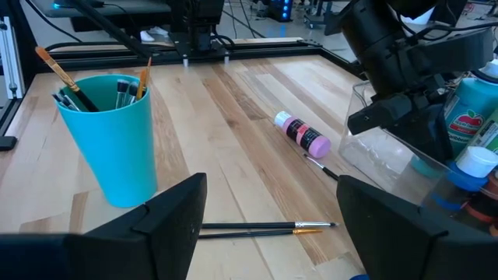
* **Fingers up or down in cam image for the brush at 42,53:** up
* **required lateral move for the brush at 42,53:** left
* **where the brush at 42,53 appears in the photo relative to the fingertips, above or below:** above
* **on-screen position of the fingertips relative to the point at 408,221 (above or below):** above
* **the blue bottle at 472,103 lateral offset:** right by 253 millimeters
